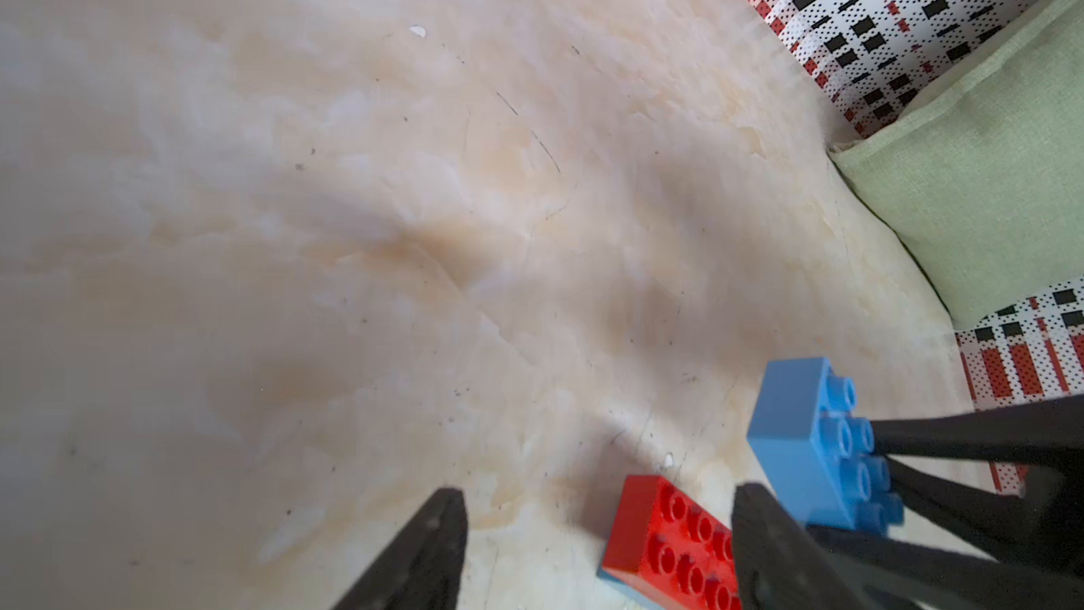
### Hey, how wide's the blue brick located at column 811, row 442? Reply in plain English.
About 37 mm across.

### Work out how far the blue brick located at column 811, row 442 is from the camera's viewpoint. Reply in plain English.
Looks like 128 mm.

